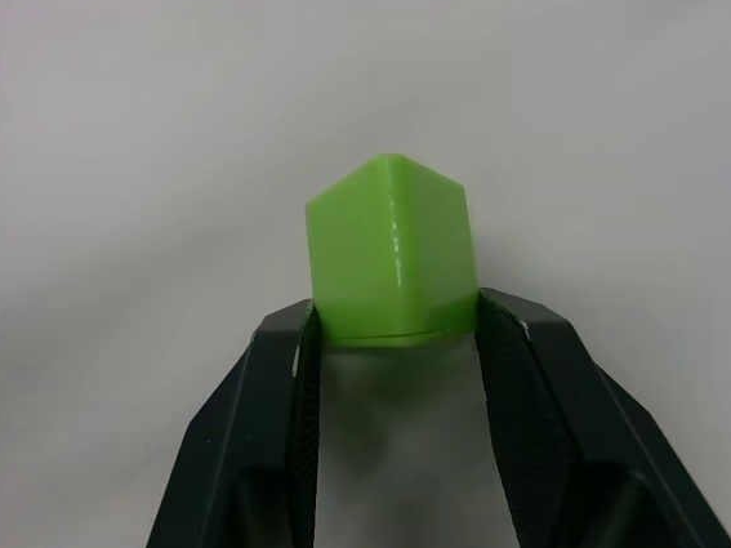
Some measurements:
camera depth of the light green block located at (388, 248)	8 centimetres
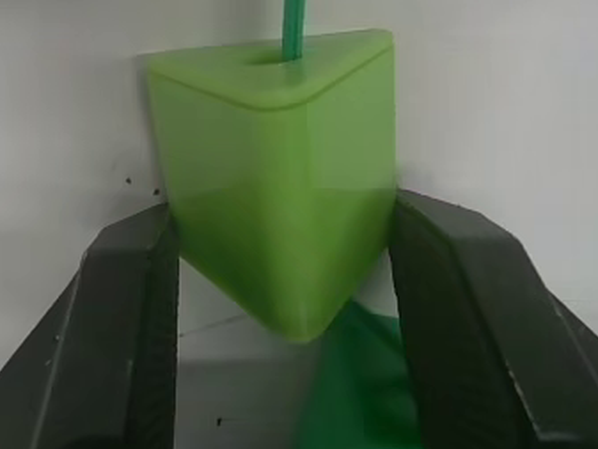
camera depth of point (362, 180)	9 centimetres
